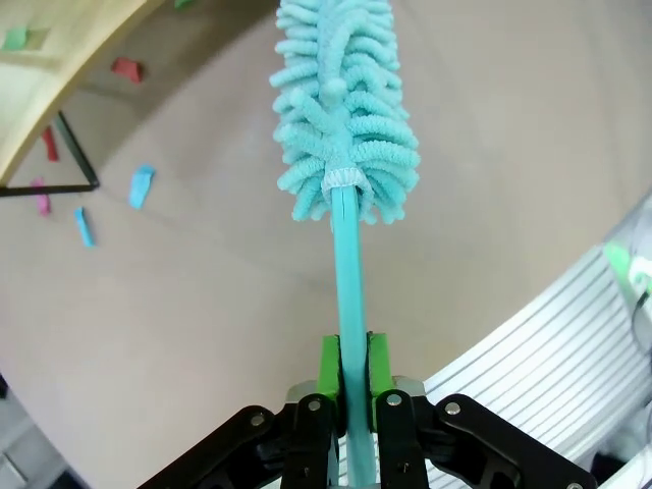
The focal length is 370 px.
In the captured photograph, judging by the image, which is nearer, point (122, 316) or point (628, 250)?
point (122, 316)

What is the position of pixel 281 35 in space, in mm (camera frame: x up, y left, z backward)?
(219, 48, -330)

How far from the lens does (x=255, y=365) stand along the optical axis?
389mm

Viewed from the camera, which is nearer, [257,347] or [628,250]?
[257,347]

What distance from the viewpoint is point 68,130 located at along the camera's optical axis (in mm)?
351

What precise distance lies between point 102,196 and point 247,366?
0.254 meters

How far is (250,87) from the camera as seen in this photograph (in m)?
0.341

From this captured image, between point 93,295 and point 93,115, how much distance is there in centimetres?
21.5

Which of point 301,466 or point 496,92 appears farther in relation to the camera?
point 496,92

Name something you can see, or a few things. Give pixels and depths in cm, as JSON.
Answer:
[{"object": "duster", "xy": [345, 113], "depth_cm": 12.8}, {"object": "shelf", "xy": [46, 97], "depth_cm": 19.0}]

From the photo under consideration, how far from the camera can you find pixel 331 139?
0.127 metres

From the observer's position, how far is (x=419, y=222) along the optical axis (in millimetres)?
359

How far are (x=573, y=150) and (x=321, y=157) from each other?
0.355 m

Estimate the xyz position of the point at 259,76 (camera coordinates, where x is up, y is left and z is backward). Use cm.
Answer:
(17.4, 7.0, -33.8)

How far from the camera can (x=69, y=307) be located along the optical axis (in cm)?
38.7

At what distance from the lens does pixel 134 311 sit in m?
0.384

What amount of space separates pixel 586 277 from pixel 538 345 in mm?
139

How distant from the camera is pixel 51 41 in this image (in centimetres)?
18.2
